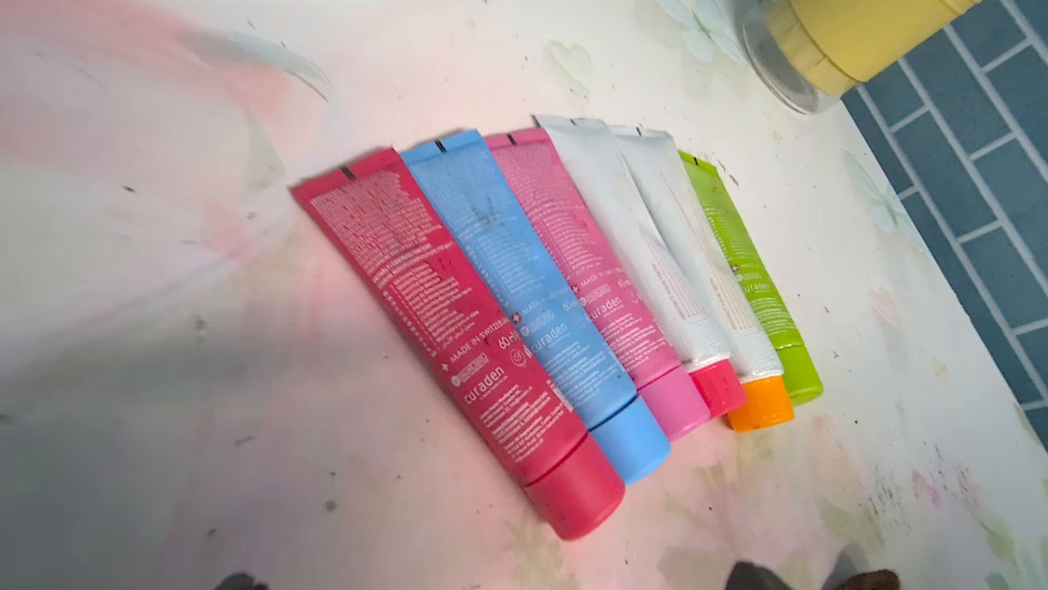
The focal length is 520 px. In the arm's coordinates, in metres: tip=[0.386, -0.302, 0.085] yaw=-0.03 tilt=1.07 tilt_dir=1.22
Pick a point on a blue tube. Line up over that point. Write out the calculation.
Blue tube: pixel (484, 215)
Where the gripper would land: (367, 574)
Gap right in the picture: about 0.029 m
Gap up in the picture: about 0.121 m
Picture right, in the arm's axes = (cos(yaw), sin(yaw)) = (cos(-0.03), sin(-0.03)) = (1.000, -0.030)
Picture up, in the arm's axes = (-sin(yaw), cos(yaw)) = (0.030, 1.000)
Move = gap right * picture right + gap up * picture up = 0.029 * (1.000, -0.030) + 0.121 * (0.030, 1.000) = (0.033, 0.120) m
Goal = tip + move = (0.386, -0.302) + (0.033, 0.120) = (0.419, -0.182) m
Length of the move = sqrt(0.033^2 + 0.120^2) = 0.124 m
Lined up before the move (within 0.02 m)? 0.124 >= 0.02, so no
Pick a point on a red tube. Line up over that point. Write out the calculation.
Red tube: pixel (452, 328)
Where the gripper would land: (367, 574)
Gap right in the picture: about 0.017 m
Gap up in the picture: about 0.071 m
Picture right, in the arm's axes = (cos(yaw), sin(yaw)) = (cos(-0.03), sin(-0.03)) = (1.000, -0.030)
Picture up, in the arm's axes = (-sin(yaw), cos(yaw)) = (0.030, 1.000)
Move = gap right * picture right + gap up * picture up = 0.017 * (1.000, -0.030) + 0.071 * (0.030, 1.000) = (0.019, 0.070) m
Goal = tip + move = (0.386, -0.302) + (0.019, 0.070) = (0.405, -0.232) m
Length of the move = sqrt(0.019^2 + 0.070^2) = 0.073 m
Lined up before the move (within 0.02 m)? 0.073 >= 0.02, so no
